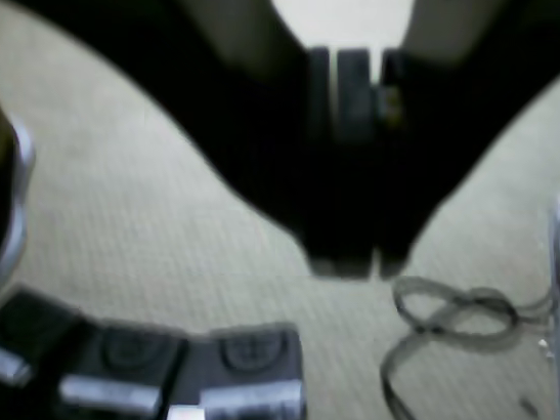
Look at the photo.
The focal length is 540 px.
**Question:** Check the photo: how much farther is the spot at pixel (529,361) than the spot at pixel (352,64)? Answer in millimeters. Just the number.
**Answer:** 477

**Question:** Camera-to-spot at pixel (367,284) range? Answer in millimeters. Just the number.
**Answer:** 650

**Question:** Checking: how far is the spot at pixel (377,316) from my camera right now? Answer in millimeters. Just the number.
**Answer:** 625

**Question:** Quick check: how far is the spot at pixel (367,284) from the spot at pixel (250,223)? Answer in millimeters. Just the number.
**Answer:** 174

